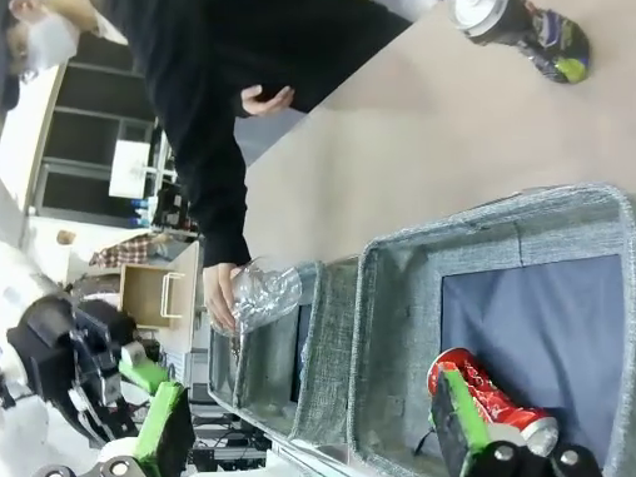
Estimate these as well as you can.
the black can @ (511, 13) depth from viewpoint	10.6 in
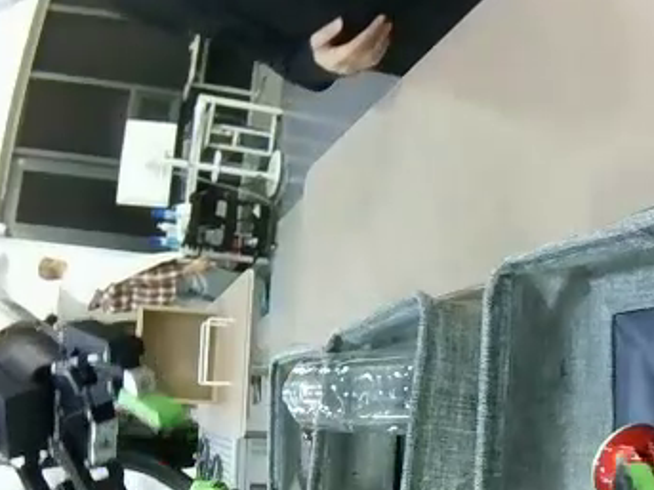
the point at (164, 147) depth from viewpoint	216.0 in
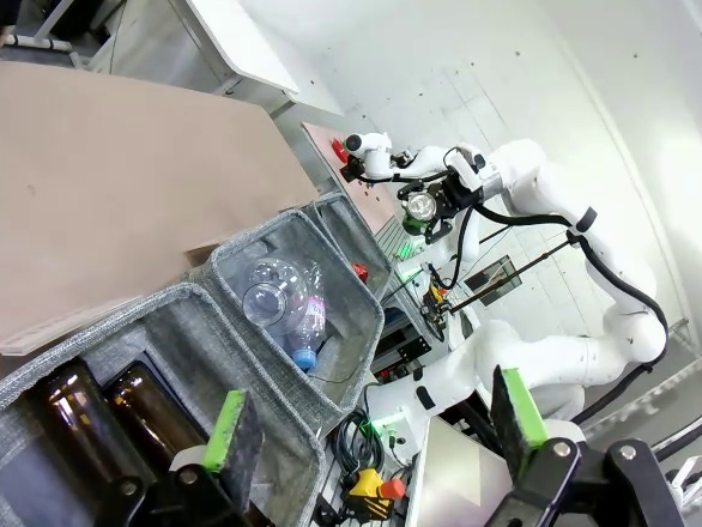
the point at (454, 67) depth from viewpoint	123.4 in
